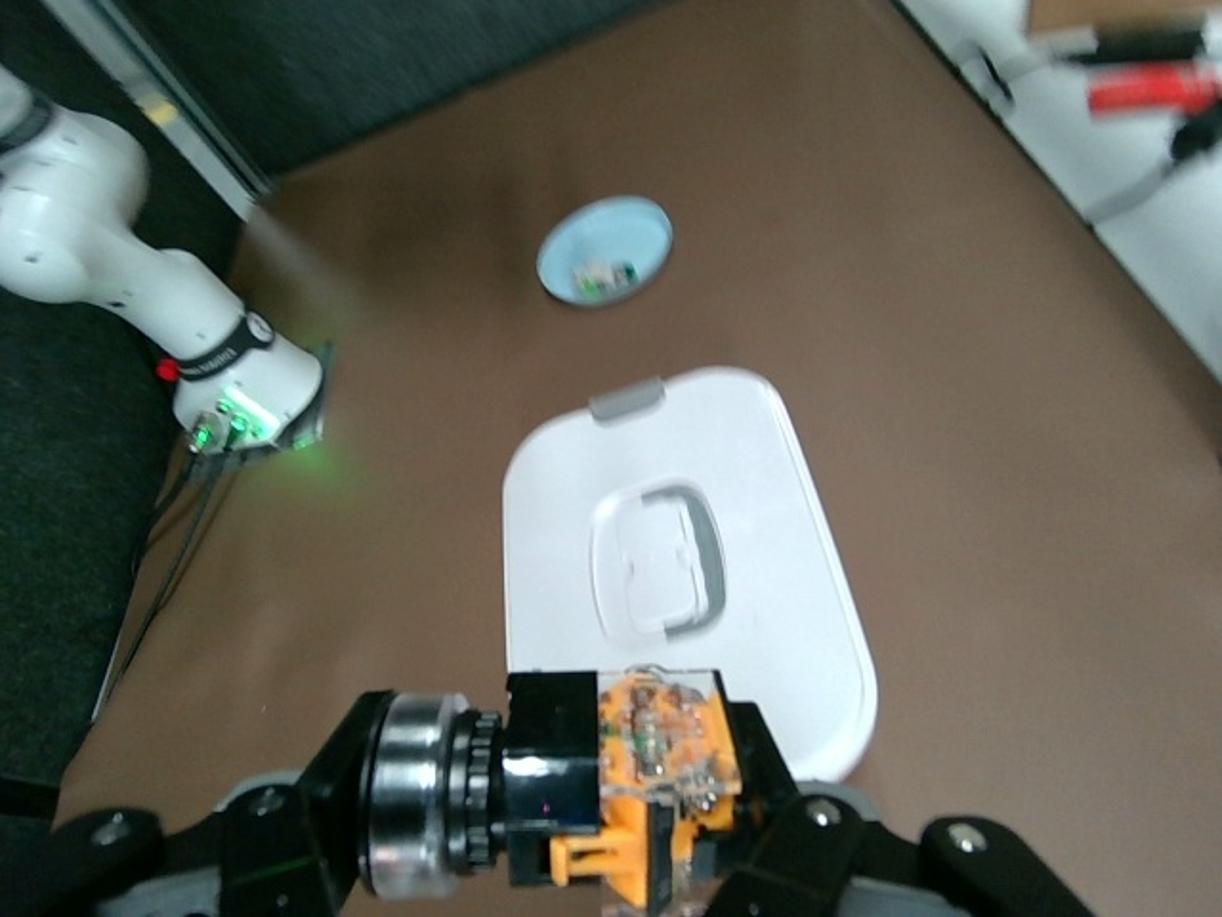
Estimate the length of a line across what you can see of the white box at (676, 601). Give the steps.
Real size ≈ 23.6 cm
Edge pixels: (510, 655), (835, 551)
Size in the image = sqrt((835 - 510)^2 + (655 - 551)^2) = 341 px
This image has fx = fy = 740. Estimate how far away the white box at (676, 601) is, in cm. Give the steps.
Depth = focal length * real size / size in the image = 740 * 23.6 / 341 = 51.2 cm
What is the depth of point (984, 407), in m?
0.679
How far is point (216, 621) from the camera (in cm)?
85.8
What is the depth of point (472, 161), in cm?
126.9
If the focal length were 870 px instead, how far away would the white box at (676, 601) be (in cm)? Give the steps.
Depth = focal length * real size / size in the image = 870 * 23.6 / 341 = 60.2 cm
